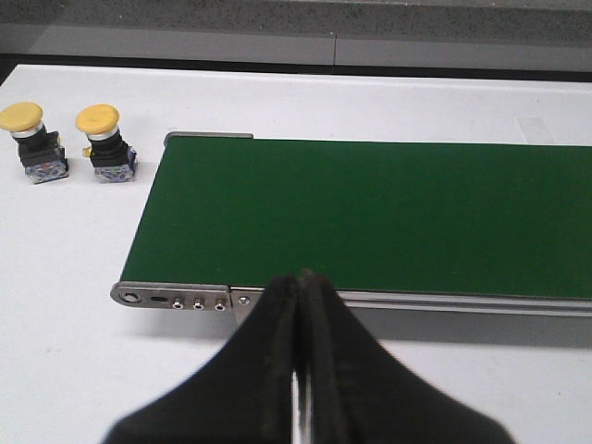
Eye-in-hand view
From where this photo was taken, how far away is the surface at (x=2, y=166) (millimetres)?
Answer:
It's roughly 476 millimetres from the lens.
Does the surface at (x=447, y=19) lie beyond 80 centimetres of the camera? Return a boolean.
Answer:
False
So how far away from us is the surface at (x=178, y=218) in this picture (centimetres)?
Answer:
34.5 centimetres.
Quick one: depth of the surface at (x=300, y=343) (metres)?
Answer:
Approximately 0.095 metres.
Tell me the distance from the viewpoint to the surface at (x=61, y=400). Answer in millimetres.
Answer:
The surface at (x=61, y=400) sits about 322 millimetres away.
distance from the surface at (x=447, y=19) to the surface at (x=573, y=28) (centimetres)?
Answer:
Best guess: 14.2 centimetres.
